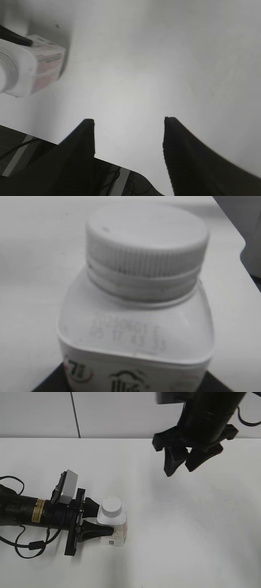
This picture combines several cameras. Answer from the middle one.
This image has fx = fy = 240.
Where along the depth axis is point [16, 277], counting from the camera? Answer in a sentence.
The photo places point [16, 277] at a depth of 23.6 cm.

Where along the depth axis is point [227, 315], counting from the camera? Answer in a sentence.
Along the camera's viewing axis, point [227, 315] is 21.9 cm out.

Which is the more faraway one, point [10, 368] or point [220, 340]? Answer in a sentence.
Of point [10, 368] and point [220, 340], the one farther from the camera is point [220, 340].

